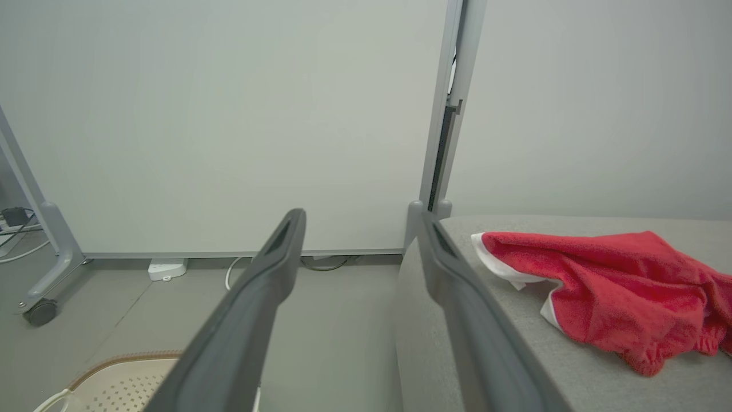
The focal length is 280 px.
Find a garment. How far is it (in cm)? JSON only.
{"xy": [639, 302], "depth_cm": 20.5}
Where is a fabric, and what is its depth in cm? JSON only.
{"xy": [601, 385], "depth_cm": 21.3}
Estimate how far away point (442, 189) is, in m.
0.720
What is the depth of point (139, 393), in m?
0.444
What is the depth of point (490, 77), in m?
0.591
